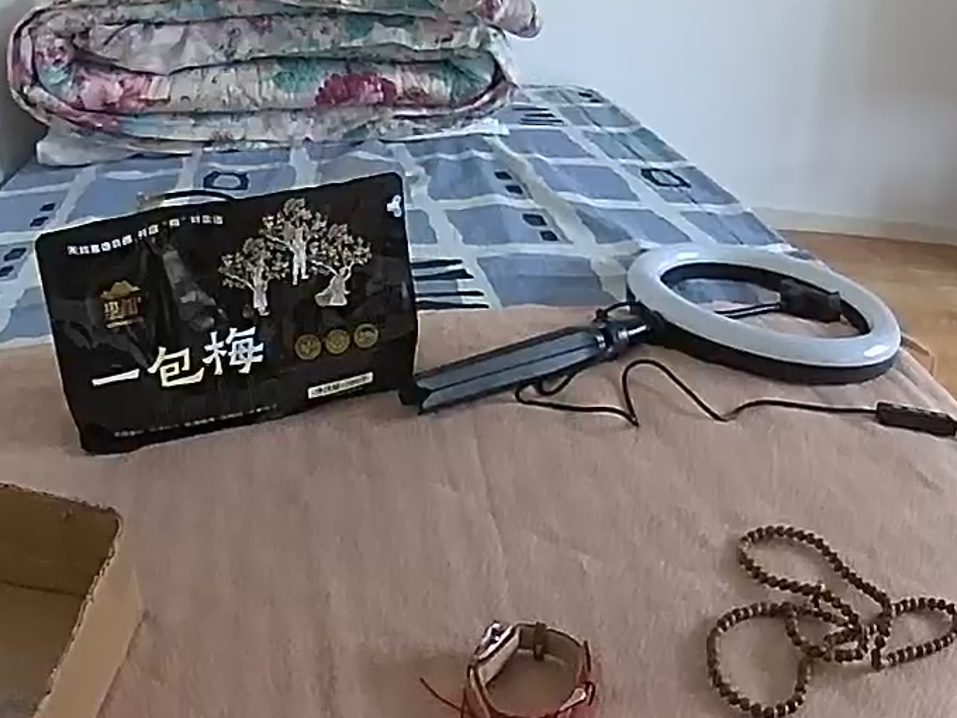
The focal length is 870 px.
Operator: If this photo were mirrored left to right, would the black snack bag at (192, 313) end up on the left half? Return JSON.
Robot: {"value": "no"}
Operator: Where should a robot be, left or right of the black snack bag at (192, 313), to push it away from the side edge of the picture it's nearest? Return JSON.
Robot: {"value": "left"}
